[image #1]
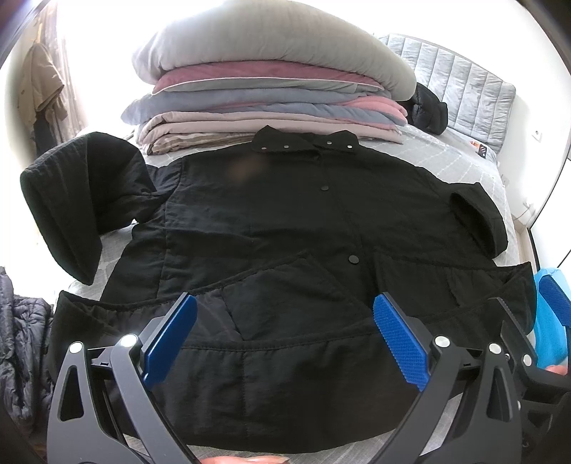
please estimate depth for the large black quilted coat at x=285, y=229 30.2 cm
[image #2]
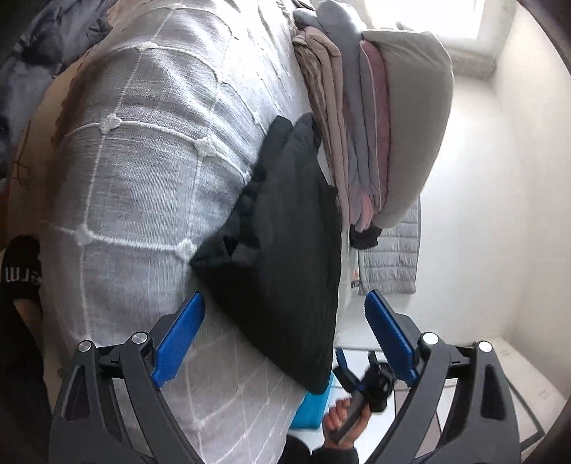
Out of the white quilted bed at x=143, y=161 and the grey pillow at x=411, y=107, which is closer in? The white quilted bed
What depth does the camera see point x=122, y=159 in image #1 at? 30.0 cm
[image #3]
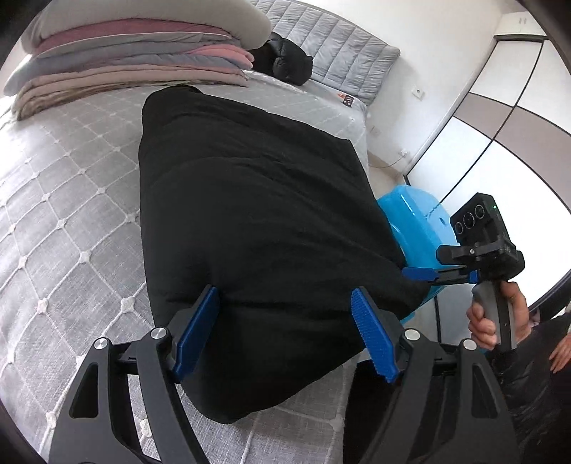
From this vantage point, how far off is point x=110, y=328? 13.4 cm
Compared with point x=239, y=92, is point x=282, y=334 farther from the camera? No
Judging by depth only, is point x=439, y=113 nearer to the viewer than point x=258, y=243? No
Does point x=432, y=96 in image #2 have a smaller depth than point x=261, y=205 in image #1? No
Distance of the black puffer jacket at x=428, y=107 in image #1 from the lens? 81.7 cm
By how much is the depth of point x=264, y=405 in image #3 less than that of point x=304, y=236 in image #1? 18.7 cm
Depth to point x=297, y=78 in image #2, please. 41.1 cm
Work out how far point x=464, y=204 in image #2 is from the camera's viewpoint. 170.0 cm
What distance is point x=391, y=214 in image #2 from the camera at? 91.5 cm
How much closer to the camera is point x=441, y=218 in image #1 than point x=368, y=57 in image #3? 81.0 cm
